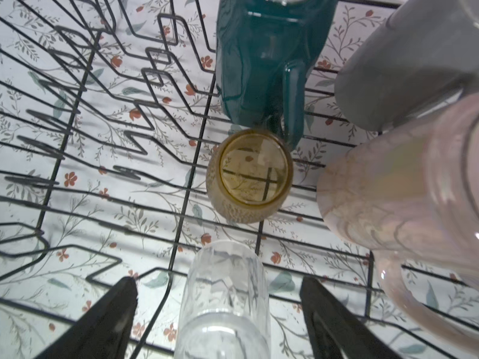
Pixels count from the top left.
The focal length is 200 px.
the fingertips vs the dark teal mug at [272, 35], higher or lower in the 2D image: lower
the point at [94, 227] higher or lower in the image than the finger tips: higher
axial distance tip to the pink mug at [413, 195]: 2.3 centimeters
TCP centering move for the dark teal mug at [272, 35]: right: 3.0 centimeters and up: 10.4 centimeters
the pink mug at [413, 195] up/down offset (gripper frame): up: 3.5 centimeters
